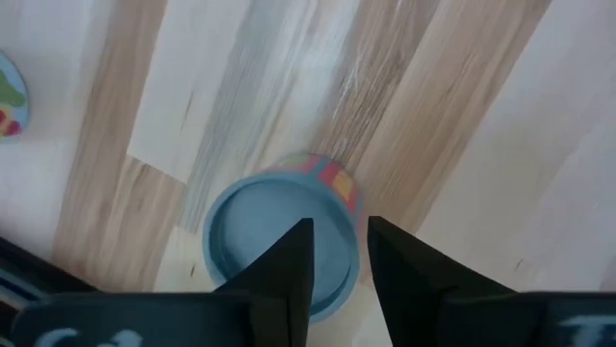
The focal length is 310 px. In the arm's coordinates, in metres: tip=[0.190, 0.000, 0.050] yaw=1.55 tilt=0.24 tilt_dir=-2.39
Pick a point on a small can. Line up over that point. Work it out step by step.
Small can: pixel (304, 188)
Where the gripper would land: (341, 224)
Gap right in the picture ~ -0.013 m
Gap up in the picture ~ 0.014 m
Picture right, in the arm's axes = (cos(yaw), sin(yaw)) = (cos(1.55), sin(1.55)) = (0.021, 1.000)
Picture up, in the arm's axes = (-sin(yaw), cos(yaw)) = (-1.000, 0.021)
Move = gap right * picture right + gap up * picture up = -0.013 * (0.021, 1.000) + 0.014 * (-1.000, 0.021) = (-0.014, -0.013) m
Target = tip + move = (0.190, 0.000) + (-0.014, -0.013) = (0.176, -0.013) m
Distance to move = sqrt((-0.014)**2 + (-0.013)**2) = 0.019 m
Lined up to begin with (within 0.02 m)? 0.019 < 0.02, so yes
